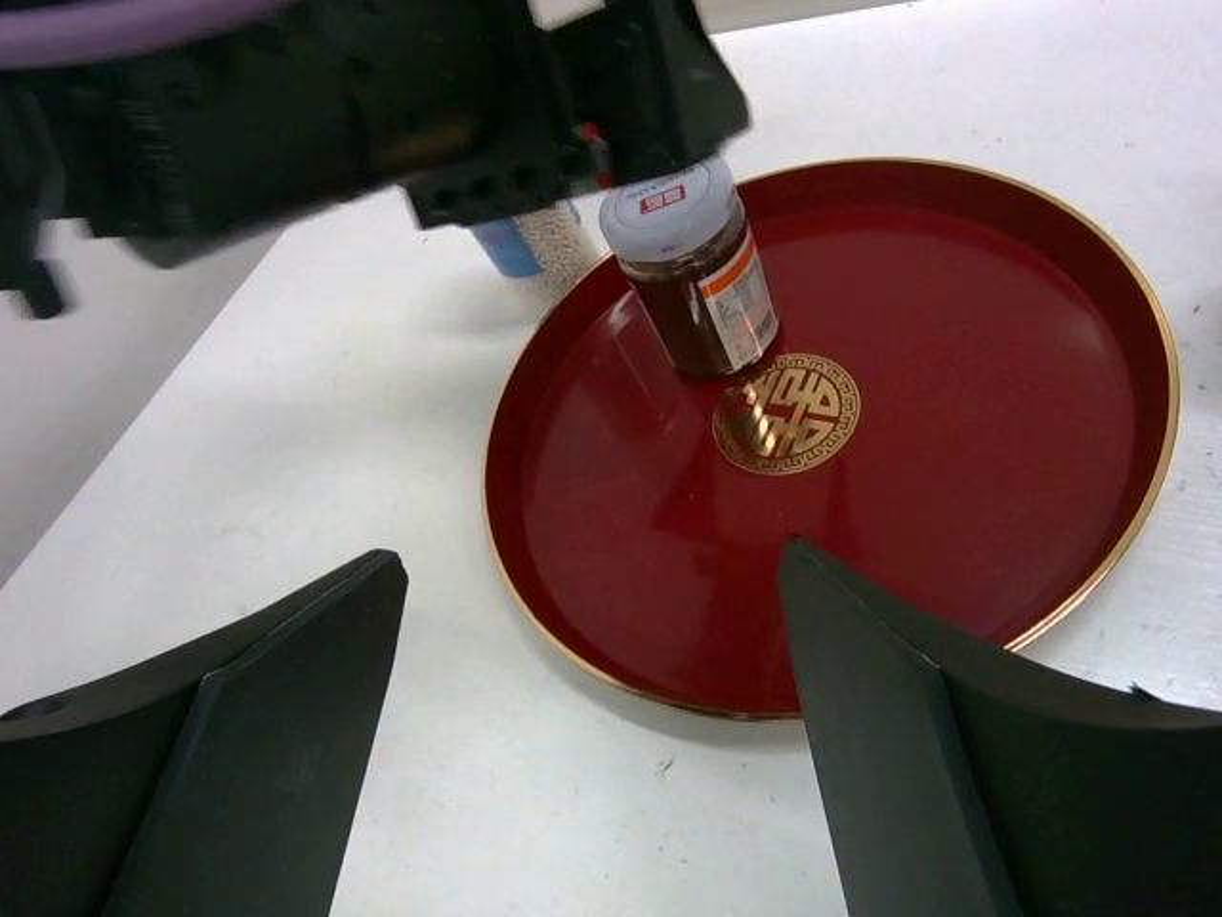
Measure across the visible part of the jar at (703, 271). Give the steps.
Actual span ≈ 5.5 cm
Opposite edges: (638, 293), (756, 255)
Span in pixels = √((756 - 638)² + (293 - 255)²) = 124 px
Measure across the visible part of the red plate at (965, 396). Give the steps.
Actual span ≈ 29.2 cm
Opposite edges: (490, 534), (1168, 327)
Span in pixels = √((1168 - 490)² + (534 - 327)²) = 709 px
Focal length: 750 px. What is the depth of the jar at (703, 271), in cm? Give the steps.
Distance = focal length · actual span / span in pixels = 750 · 5.5 / 124 = 33.3 cm
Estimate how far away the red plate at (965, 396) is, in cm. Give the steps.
Distance = focal length · actual span / span in pixels = 750 · 29.2 / 709 = 30.9 cm
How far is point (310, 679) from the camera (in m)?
0.104
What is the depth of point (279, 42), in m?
0.165
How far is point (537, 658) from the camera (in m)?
0.341
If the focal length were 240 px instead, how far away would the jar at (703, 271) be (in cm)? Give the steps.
Distance = focal length · actual span / span in pixels = 240 · 5.5 / 124 = 10.6 cm
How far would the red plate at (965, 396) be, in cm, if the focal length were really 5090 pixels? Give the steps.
Distance = focal length · actual span / span in pixels = 5090 · 29.2 / 709 = 209.6 cm
